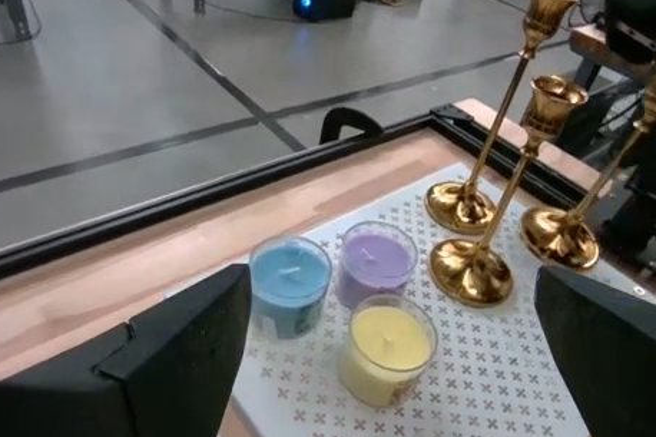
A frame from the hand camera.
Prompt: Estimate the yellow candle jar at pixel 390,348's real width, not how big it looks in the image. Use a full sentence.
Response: Measured across, the yellow candle jar at pixel 390,348 comes to 1.8 inches.

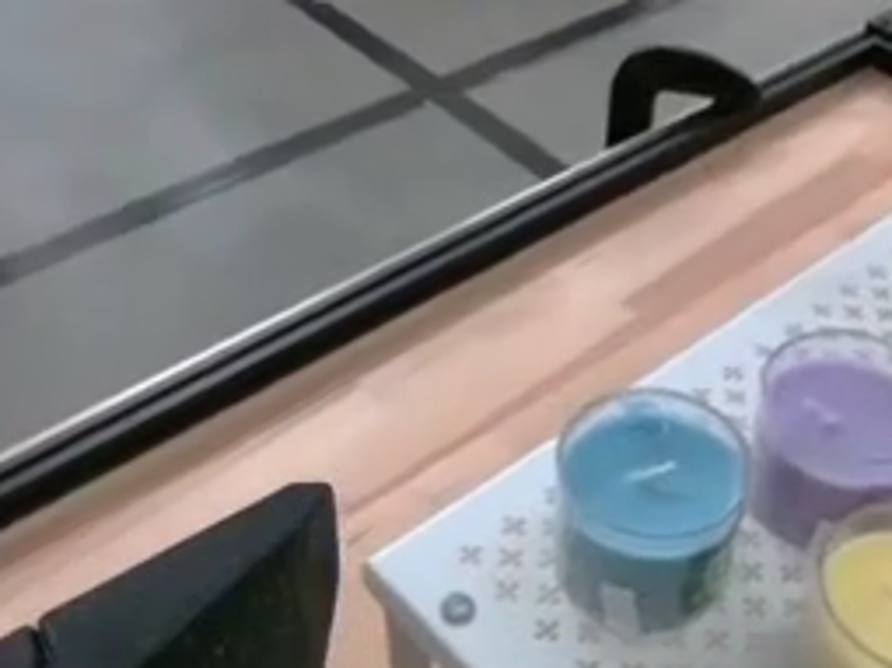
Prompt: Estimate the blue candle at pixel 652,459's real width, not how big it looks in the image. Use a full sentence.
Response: Measured across, the blue candle at pixel 652,459 comes to 1.8 inches.

